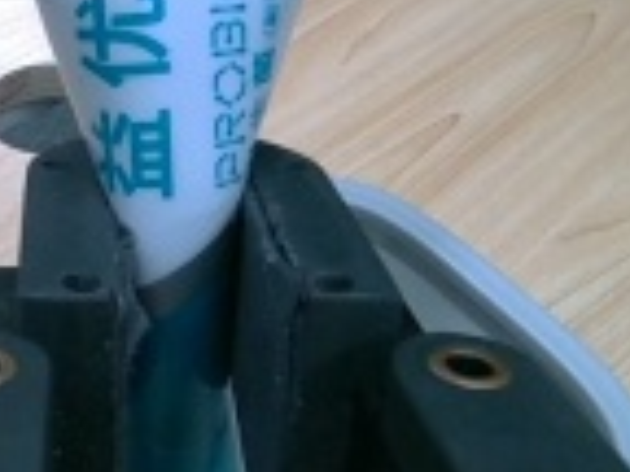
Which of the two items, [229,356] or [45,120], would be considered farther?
[45,120]

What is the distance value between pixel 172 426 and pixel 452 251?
0.267 feet

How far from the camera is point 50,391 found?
0.068m

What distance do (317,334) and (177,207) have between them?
0.060 ft

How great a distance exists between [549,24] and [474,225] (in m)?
0.127

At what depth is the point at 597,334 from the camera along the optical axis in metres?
0.312

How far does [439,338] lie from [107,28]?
0.122ft

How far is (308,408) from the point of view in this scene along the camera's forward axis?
3.25 inches

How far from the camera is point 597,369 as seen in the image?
156 mm

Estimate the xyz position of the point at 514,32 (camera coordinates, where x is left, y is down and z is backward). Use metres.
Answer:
(-0.077, -0.083, -0.411)

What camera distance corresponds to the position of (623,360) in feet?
1.009

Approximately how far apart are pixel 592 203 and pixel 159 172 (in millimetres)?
283

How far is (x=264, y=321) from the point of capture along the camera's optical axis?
8.7cm

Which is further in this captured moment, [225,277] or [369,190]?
[369,190]

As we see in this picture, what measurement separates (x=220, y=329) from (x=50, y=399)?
0.031 metres

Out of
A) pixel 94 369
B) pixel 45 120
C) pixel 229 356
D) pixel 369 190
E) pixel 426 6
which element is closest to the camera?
pixel 94 369

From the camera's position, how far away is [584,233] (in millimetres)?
339

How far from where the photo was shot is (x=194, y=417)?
3.81 inches

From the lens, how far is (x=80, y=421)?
0.079 metres

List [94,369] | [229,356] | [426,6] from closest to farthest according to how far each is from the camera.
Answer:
[94,369] < [229,356] < [426,6]

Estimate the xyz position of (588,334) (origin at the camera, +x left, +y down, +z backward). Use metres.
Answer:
(-0.077, 0.028, -0.311)

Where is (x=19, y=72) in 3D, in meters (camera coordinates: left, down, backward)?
(0.111, -0.062, -0.345)
